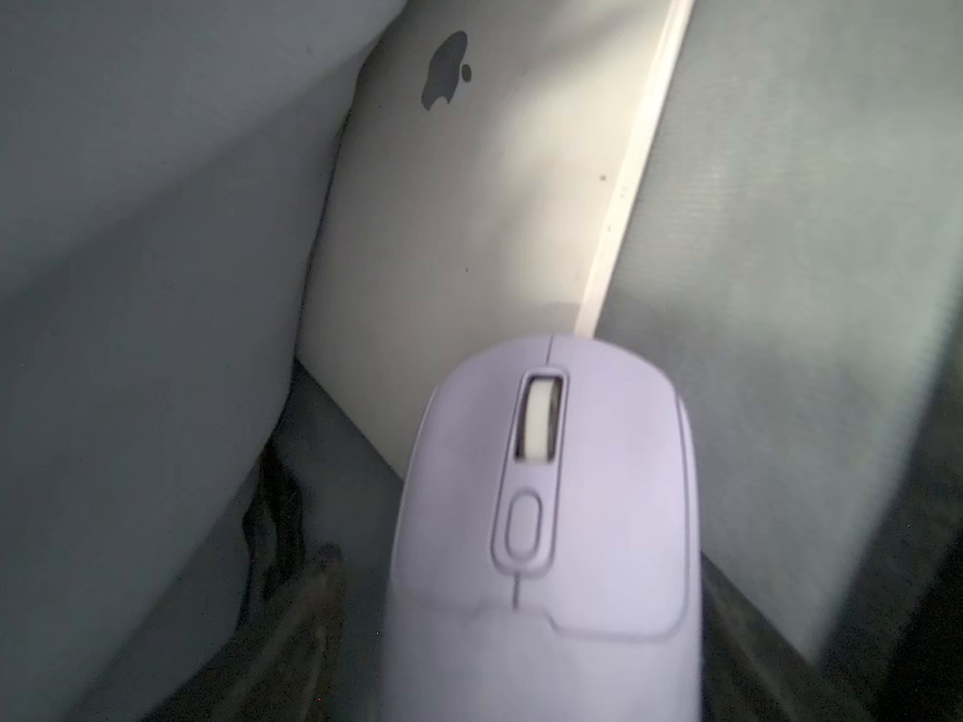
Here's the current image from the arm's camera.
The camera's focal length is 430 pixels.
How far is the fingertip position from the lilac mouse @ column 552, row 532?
0.031 m
